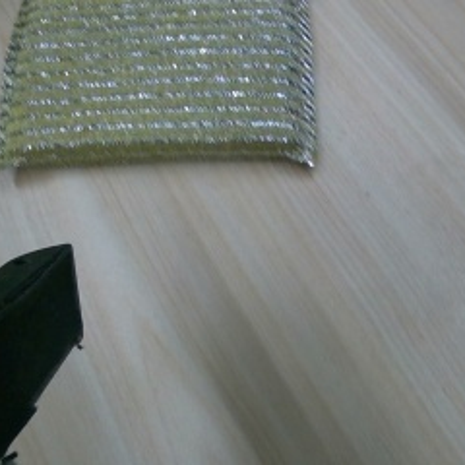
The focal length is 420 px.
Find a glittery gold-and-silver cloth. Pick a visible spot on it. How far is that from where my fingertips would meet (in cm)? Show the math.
Where the fingertips would meet: pixel (278, 256), depth ≈ 11.2 cm
Glittery gold-and-silver cloth: pixel (148, 80), depth ≈ 18.5 cm
Ahead = object depth − fingertip depth = 18.5 − 11.2 = 7.3 cm
Right of the fingertips ≈ -5.2 cm
Down from the fingertips ≈ -7.3 cm
Distance = √(ahead² + right² + down²) = √(7.3² + (-5.2)² + (-7.3)²) = 11.6 cm
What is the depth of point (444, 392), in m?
0.143
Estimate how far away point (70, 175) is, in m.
0.175
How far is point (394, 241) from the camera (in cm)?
15.8
